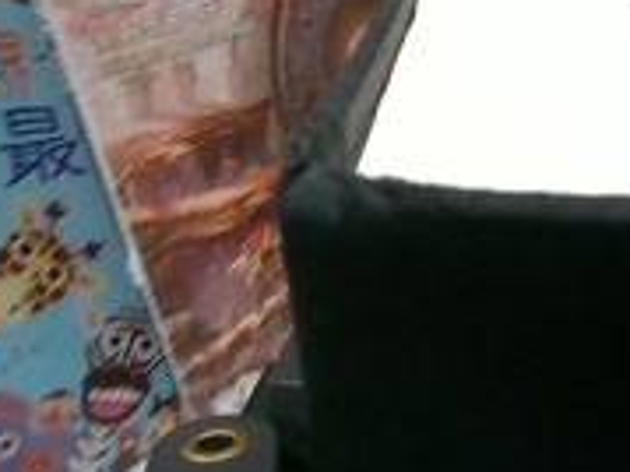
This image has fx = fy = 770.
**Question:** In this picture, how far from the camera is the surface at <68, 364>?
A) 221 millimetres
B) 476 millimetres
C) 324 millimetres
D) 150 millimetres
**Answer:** C

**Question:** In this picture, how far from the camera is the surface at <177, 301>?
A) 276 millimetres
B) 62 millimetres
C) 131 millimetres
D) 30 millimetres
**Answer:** A

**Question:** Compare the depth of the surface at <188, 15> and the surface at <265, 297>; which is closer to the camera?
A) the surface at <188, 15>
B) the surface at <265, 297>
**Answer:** A

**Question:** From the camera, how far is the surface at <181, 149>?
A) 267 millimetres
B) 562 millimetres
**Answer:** A

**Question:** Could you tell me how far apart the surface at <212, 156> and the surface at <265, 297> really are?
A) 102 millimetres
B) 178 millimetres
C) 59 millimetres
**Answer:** C

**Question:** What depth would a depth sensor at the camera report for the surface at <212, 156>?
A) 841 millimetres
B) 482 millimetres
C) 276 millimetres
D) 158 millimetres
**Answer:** C

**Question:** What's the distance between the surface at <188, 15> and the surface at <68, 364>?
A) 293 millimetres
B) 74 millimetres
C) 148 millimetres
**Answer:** C

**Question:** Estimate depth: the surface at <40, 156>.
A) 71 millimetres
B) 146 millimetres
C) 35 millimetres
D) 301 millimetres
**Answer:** D

